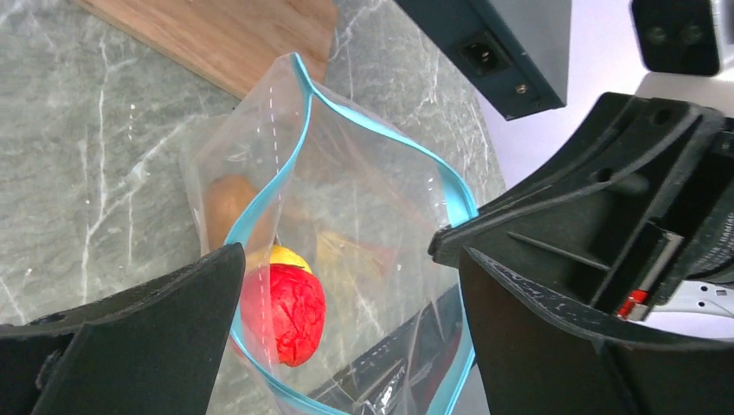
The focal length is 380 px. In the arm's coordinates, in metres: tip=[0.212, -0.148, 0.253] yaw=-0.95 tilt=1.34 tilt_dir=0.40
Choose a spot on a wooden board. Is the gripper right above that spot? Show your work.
Wooden board: at (225, 36)
Spot straight below the gripper: (161, 303)
Error right in the picture ≈ 0.003 m
Error up in the picture ≈ 0.279 m
Picture right, in the arm's axes = (cos(yaw), sin(yaw)) = (cos(-0.95), sin(-0.95)) = (0.582, -0.813)
Picture up, in the arm's axes = (-sin(yaw), cos(yaw)) = (0.813, 0.582)
Move = error right × picture right + error up × picture up = 0.003 × (0.582, -0.813) + 0.279 × (0.813, 0.582) = (0.229, 0.160) m
Goal = tip + move = (0.212, -0.148) + (0.229, 0.160) = (0.441, 0.012) m
Distance to move = √(0.229² + 0.160²) = 0.279 m
Lined up (within 0.02 m)? 0.279 ≥ 0.02, so no
